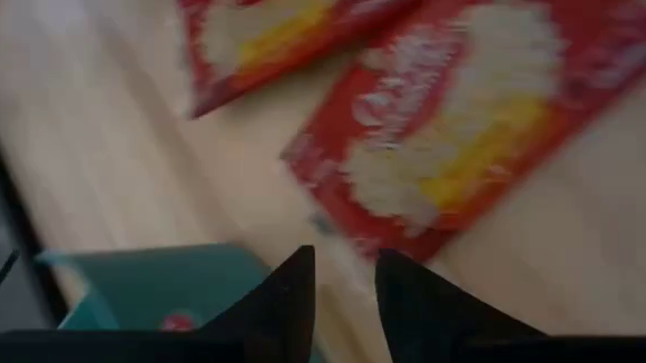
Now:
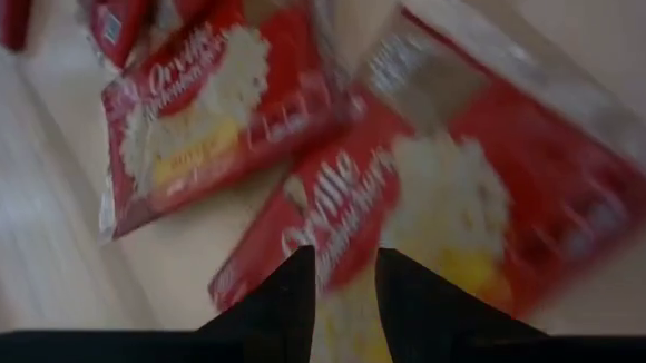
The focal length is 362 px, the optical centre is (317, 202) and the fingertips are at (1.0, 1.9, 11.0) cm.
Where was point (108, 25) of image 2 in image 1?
out of view
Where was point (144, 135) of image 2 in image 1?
[224, 24]
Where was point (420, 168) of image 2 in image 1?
[493, 29]
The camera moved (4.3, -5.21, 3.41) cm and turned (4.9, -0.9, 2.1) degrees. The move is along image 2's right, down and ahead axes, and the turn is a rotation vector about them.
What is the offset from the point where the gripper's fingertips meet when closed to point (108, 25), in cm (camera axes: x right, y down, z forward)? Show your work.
Match in image 1: out of view, so can't triangulate
Depth ≈ 20.9 cm
Right of the camera ≈ -12.2 cm
Down from the camera ≈ -10.4 cm
Offset = (right, down, depth) − fingertips = (-12.2, -10.4, 20.9) − (1.0, 1.9, 11.0) = (-13.2, -12.3, 9.9) cm
Between the fingers? no
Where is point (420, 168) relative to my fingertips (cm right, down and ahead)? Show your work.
Match in image 1: (493, 29)
Lens distortion: small
Without the rotation = (493, 29) rotated by (-4.9, 0.9, -2.1) degrees = (488, 58)
Disparity in y = 58 − 168 = -110 px
Pixels from centre = 58 − 202 = -144 px
Depth = (focal length × move down − pixels from centre × move ahead) / disparity = (362 × (-5.21) − (-144) × 3.41) / (-110) = (-1886.02 − (-491.04)) / (-110) = -1394.98 / (-110) = 12.7 cm
Right of the camera = (x − centre x) × depth / focal length = (420 − 317) × 12.7 / 362 = 3.6 cm
Down from the camera = (y − centre y) × depth / focal length = (168 − 202) × 12.7 / 362 = -1.2 cm
Offset = (right, down, depth) − fingertips = (3.6, -1.2, 12.7) − (1.0, 1.9, 11.0) = (2.6, -3.1, 1.7) cm
Between the fingers? no
